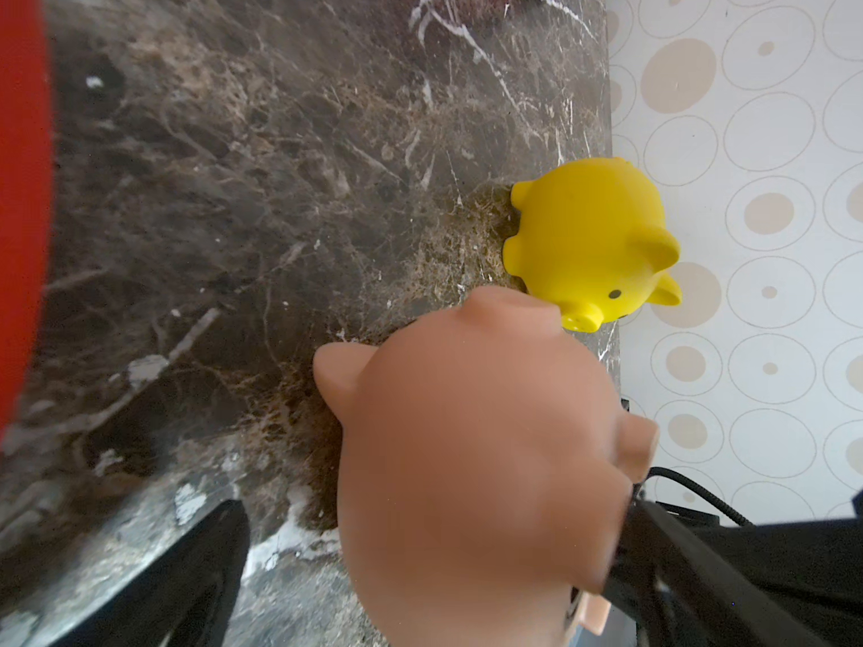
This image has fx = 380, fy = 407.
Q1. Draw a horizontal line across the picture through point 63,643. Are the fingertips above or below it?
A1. In the picture, the fingertips are above point 63,643.

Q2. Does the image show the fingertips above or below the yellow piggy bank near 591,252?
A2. In the image, the fingertips are below the yellow piggy bank near 591,252.

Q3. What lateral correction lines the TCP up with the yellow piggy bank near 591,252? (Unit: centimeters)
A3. For the yellow piggy bank near 591,252: 9.9 centimeters right.

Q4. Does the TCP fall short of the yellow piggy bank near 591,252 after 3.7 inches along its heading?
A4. yes

